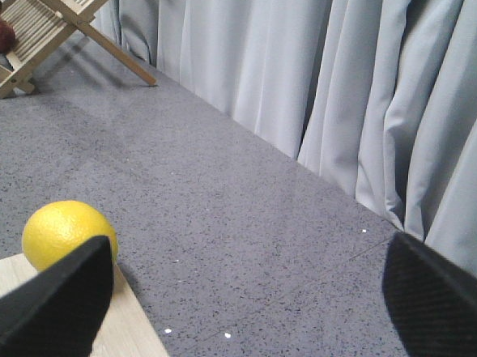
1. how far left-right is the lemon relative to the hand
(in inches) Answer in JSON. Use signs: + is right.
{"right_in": -6.0}
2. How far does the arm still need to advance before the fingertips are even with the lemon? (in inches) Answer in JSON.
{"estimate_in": 7.1}
